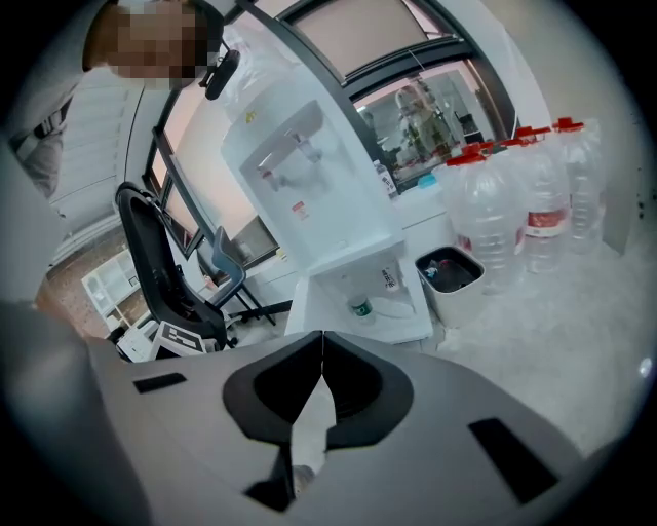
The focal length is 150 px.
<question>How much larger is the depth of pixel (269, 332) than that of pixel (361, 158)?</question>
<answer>roughly 78.7 cm</answer>
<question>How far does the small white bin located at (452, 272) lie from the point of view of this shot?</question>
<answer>roughly 47.6 cm</answer>
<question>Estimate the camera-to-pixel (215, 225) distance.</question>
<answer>roughly 146.6 cm</answer>
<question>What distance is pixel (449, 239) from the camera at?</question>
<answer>roughly 58.7 cm</answer>
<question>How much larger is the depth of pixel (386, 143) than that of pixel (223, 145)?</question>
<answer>roughly 47.2 cm</answer>
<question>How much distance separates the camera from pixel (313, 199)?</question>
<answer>roughly 35.9 cm</answer>
